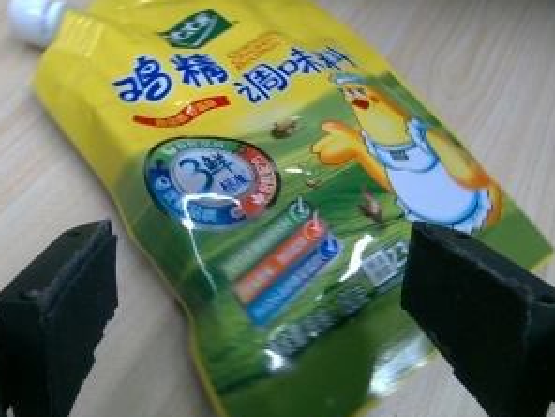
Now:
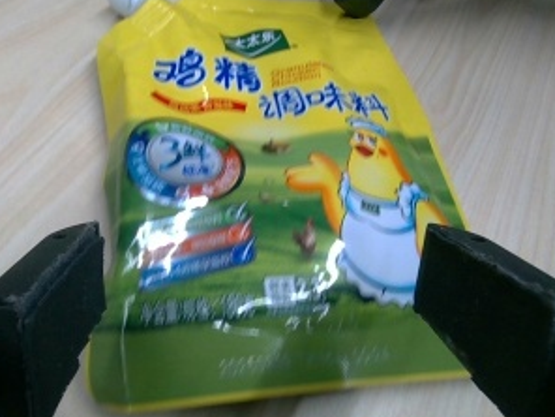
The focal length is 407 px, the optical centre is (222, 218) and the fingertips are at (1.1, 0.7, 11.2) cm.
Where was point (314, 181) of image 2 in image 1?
[342, 149]
